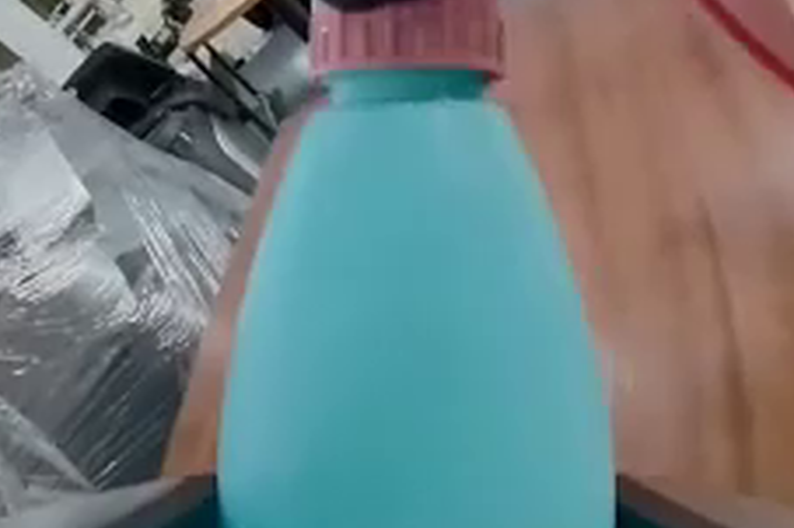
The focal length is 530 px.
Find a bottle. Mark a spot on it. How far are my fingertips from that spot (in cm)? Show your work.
Where the fingertips would meet: at (447, 464), depth ≈ 11.0 cm
Bottle: at (417, 459), depth ≈ 6.3 cm
Forward = object depth - fingertip depth = 6.3 - 11.0 = -4.7 cm
Right of the fingertips ≈ -0.7 cm
Down from the fingertips ≈ -2.3 cm
Straight-line distance = √(forward² + right² + down²) = √((-4.7)² + (-0.7)² + (-2.3)²) = 5.3 cm
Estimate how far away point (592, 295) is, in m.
0.24
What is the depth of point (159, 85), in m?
1.36
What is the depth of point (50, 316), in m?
0.45
